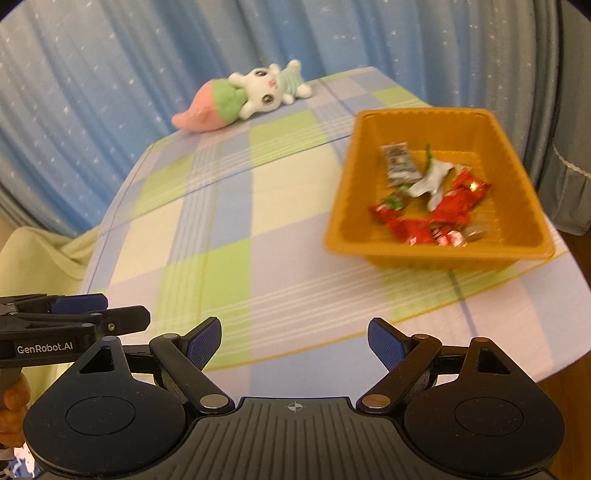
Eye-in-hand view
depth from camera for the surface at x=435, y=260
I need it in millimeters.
234 mm

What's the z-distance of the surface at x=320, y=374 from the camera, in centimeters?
24.0 cm

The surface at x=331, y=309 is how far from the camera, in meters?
0.277 m

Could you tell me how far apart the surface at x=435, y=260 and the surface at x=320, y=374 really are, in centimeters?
15.0 cm

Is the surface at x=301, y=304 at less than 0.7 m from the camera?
yes

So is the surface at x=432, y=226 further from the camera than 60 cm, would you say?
no

